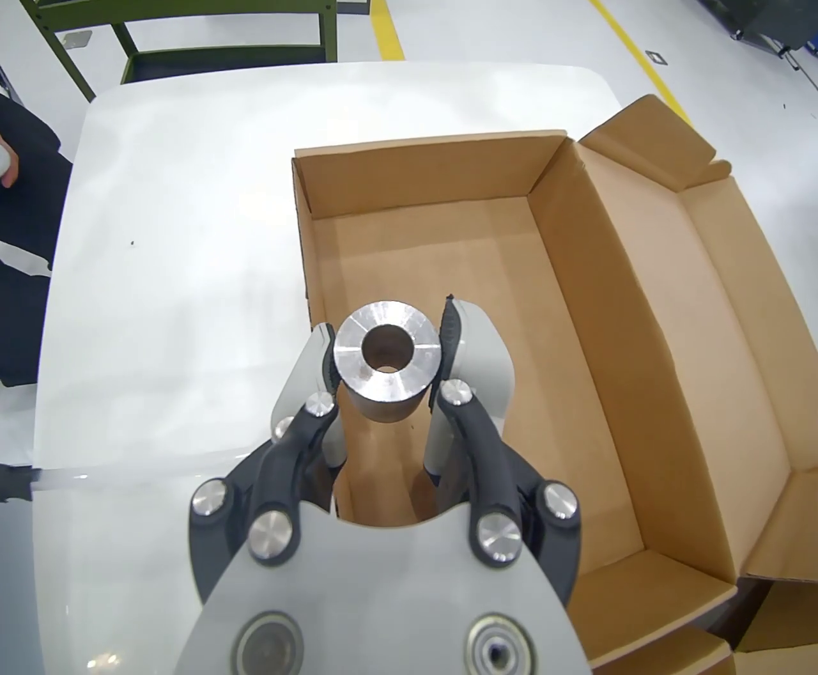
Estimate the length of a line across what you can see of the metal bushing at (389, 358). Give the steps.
Physical span ≈ 3.8 cm
Endpoints: (344, 383), (438, 333)
Span in the image = √((438 - 344)² + (383 - 333)²) = 106 px
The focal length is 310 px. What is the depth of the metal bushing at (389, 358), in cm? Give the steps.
Distance = focal length × physical span / span in the image = 310 × 3.8 / 106 = 11.1 cm
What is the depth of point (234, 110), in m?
0.292
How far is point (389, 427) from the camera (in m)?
0.216
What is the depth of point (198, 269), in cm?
24.3
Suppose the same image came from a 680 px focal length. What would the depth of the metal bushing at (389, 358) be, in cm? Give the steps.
Distance = focal length × physical span / span in the image = 680 × 3.8 / 106 = 24.4 cm
